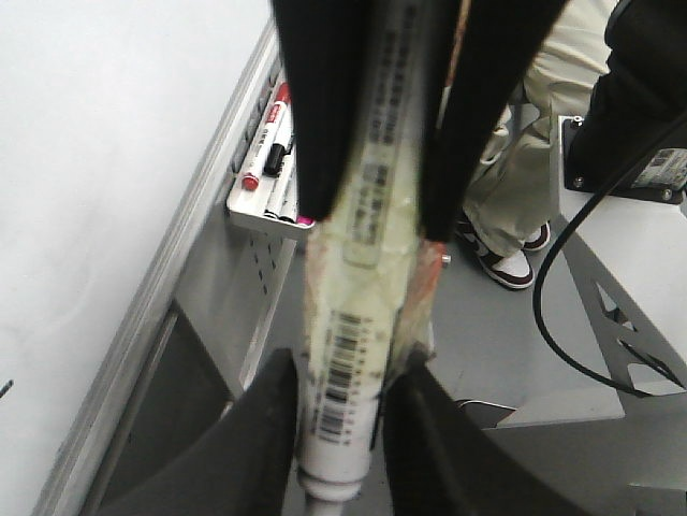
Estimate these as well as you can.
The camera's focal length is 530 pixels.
The depth of point (325, 44) is 7.5 cm.
The z-distance from the camera to point (407, 208) is 8.6 cm.
The additional distance from the camera to point (578, 124), beyond point (106, 61), is 18.8 cm.
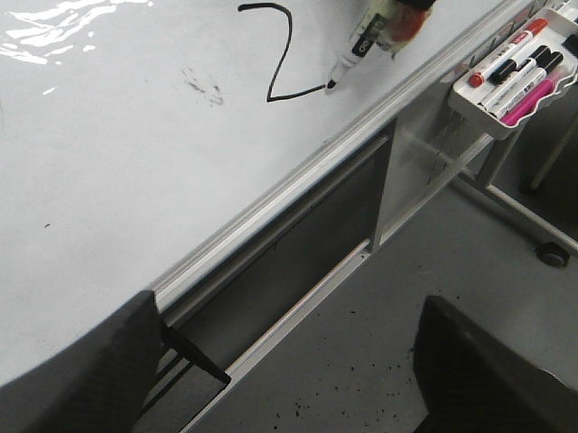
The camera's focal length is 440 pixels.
The depth of point (224, 162) is 28.5 cm.
The z-distance from the camera to point (45, 200) is 23.5 cm.
The additional distance from the camera to point (265, 365), beyond point (141, 377), is 96.3 cm.
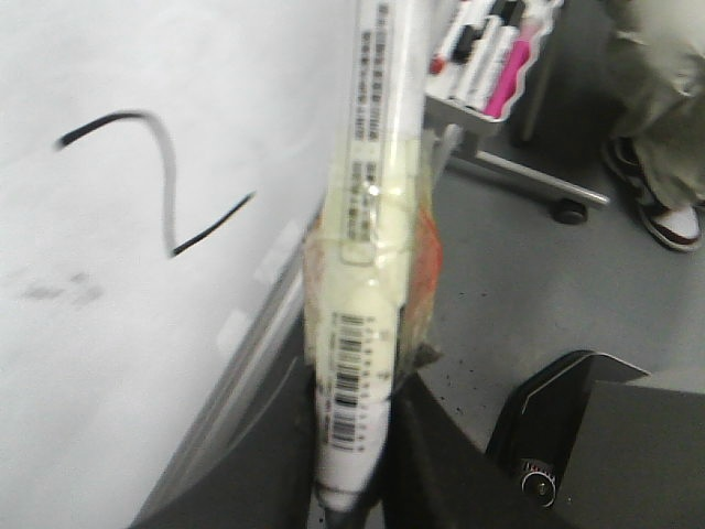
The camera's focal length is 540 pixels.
The depth of point (636, 218) is 117.6 cm.
The z-distance from the camera to point (445, 403) is 104.8 cm.
The additional distance from the camera to point (575, 38), beyond point (315, 166), is 109.5 cm.
